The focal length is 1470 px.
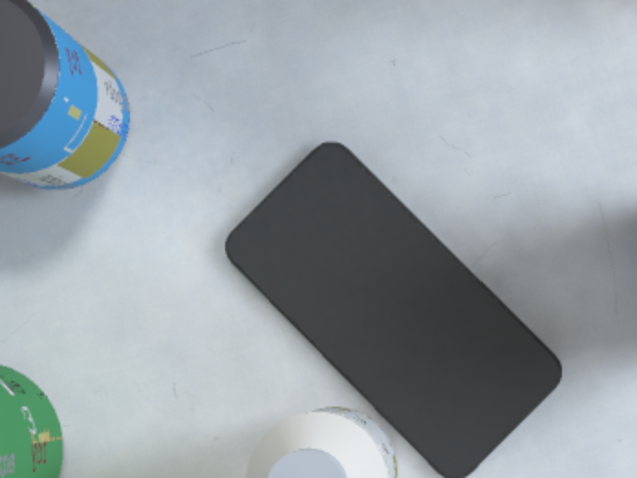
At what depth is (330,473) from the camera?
546 mm

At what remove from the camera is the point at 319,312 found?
0.660m

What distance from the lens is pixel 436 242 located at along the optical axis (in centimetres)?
65.7

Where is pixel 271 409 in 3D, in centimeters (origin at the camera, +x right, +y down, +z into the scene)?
(-2.1, 7.7, 66.6)

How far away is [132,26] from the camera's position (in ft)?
2.262

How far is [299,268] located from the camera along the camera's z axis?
0.662 metres

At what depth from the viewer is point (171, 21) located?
68.8 cm

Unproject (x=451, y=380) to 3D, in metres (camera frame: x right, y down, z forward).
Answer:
(0.059, 0.063, 0.650)

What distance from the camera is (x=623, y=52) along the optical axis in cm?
66.3

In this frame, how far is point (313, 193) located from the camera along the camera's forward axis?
665 mm

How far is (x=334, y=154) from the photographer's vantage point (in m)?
0.665
